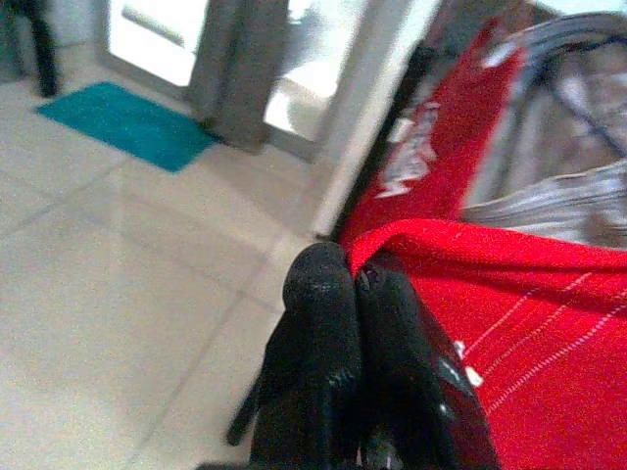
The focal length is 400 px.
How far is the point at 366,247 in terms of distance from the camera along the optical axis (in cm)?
8.9

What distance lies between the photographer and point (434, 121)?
45.2 cm

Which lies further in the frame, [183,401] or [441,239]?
[183,401]

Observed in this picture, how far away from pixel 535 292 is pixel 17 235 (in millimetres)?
1131

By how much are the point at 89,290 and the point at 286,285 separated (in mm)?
983

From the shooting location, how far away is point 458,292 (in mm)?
101

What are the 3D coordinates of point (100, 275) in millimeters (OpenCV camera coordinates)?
(-514, 96, 935)

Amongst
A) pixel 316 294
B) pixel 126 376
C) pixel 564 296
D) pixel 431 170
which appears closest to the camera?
pixel 316 294

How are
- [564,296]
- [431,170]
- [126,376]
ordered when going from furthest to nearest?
[126,376] → [431,170] → [564,296]

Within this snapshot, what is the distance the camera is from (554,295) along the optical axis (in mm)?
99

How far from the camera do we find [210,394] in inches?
33.33

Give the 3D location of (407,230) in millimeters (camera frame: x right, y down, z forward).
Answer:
(20, -1, 88)

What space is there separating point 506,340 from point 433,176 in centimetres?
31.5

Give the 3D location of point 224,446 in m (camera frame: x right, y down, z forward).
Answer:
(-0.187, 0.424, 0.795)

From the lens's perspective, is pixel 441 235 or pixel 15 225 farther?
pixel 15 225

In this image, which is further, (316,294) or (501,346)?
(501,346)

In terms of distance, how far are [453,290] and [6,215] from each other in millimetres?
1167

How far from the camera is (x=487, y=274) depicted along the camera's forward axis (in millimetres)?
98

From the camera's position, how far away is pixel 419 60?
0.470m

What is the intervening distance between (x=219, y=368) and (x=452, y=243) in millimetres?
889

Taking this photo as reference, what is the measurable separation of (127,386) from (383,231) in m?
0.885

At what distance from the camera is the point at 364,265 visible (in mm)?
81

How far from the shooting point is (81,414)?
0.753 m
